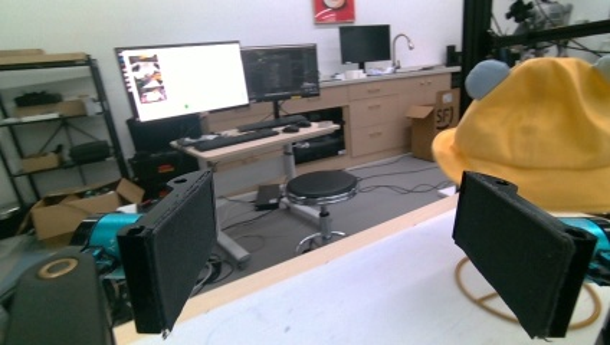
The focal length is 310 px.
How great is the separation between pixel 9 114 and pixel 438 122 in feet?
11.694

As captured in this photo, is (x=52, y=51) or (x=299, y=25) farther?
(x=299, y=25)

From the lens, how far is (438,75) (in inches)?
128.34

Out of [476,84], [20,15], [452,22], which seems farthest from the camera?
[452,22]

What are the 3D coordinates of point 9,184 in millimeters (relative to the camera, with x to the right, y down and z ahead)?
(-2313, 96, 2424)

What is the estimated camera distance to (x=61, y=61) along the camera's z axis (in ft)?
7.340

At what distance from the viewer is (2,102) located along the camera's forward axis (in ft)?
7.819

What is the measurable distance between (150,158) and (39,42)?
1.171m

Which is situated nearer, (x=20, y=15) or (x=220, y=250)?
(x=220, y=250)

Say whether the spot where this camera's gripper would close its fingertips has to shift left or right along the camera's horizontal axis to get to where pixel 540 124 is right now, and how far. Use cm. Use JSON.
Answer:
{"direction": "right", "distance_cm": 22.9}

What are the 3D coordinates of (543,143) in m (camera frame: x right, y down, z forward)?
(0.237, -0.029, 0.308)

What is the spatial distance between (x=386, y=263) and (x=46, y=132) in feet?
10.122

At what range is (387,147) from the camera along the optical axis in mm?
3236

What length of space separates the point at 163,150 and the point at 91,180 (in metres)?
0.670

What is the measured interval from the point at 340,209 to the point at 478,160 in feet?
6.381

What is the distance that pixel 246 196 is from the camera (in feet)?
8.774

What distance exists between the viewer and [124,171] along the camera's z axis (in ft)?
8.626

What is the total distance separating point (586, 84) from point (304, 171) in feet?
8.554

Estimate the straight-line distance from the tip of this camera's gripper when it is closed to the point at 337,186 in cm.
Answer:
118.8

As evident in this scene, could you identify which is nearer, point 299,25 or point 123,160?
point 123,160

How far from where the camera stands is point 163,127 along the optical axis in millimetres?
2618

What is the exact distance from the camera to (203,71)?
1.625m

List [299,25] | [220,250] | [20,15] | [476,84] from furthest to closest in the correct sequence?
[299,25], [20,15], [220,250], [476,84]

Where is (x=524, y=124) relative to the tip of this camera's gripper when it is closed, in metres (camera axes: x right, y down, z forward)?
(0.219, -0.058, 0.210)

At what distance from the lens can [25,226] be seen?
233.8 cm

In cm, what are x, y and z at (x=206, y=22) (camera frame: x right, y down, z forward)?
(-88.5, -134.7, 278.4)

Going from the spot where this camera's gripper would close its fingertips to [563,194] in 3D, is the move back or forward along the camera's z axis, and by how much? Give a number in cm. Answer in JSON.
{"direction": "forward", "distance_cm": 18.3}
